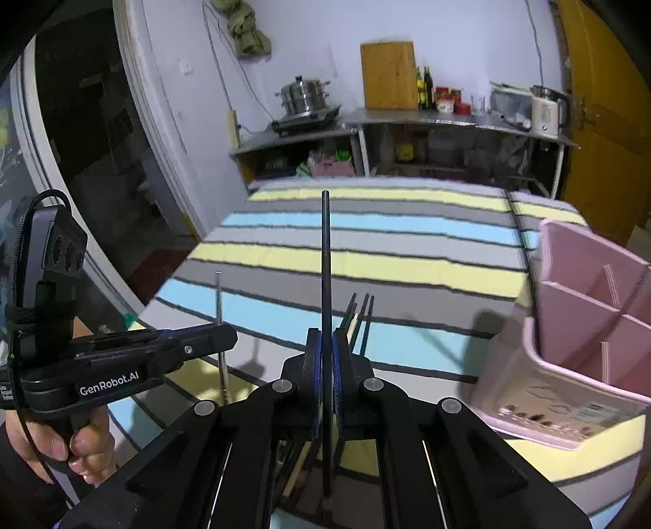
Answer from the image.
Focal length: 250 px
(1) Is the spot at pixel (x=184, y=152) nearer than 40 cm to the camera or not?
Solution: no
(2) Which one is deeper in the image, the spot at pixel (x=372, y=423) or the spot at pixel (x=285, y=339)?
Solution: the spot at pixel (x=285, y=339)
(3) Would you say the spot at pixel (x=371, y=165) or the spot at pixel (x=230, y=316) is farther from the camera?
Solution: the spot at pixel (x=371, y=165)
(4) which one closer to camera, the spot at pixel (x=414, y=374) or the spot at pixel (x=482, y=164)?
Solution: the spot at pixel (x=414, y=374)
